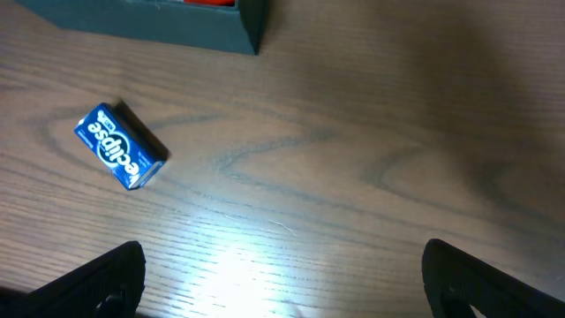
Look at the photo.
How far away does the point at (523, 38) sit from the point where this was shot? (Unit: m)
Looks like 0.257 m.
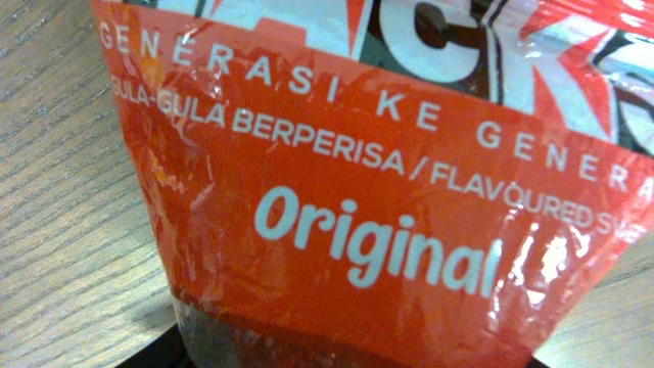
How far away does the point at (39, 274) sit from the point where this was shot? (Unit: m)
Looks like 0.100 m.
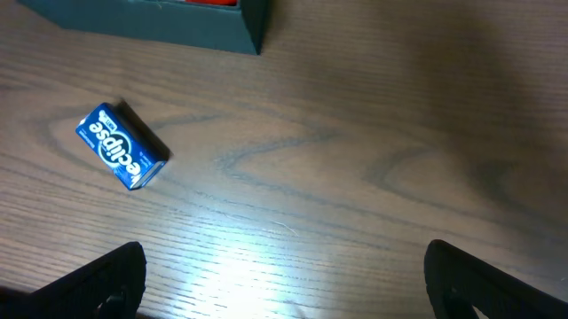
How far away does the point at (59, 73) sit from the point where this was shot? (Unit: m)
Looks like 0.285 m.
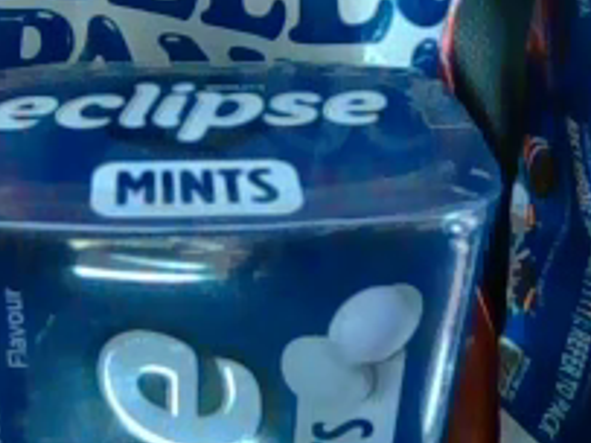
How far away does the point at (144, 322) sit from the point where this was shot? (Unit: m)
Looks like 0.060 m.
